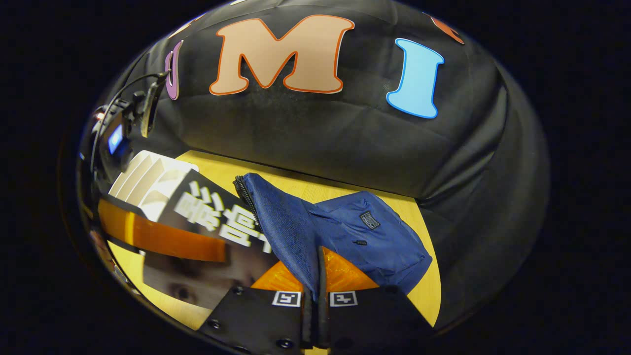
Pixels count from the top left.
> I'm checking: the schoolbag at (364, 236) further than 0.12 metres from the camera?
Yes
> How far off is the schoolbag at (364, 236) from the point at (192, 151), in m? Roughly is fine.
0.84 metres
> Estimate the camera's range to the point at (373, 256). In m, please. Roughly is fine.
0.25 metres
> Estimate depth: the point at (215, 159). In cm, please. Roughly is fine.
58 centimetres
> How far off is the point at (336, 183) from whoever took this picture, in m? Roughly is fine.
0.59 metres
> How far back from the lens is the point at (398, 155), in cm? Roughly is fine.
43 centimetres
